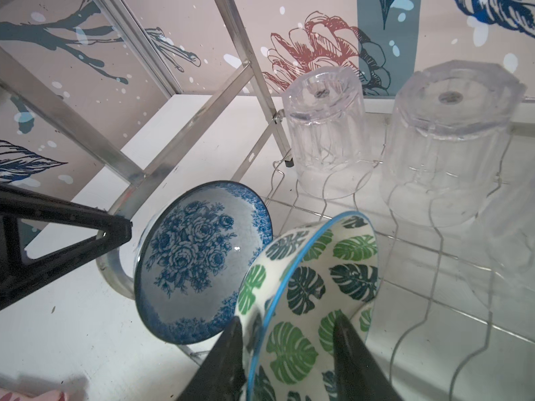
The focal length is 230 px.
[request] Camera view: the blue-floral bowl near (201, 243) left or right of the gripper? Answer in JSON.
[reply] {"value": "left"}
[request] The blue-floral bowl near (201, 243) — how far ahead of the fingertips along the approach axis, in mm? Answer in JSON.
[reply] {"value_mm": 101}
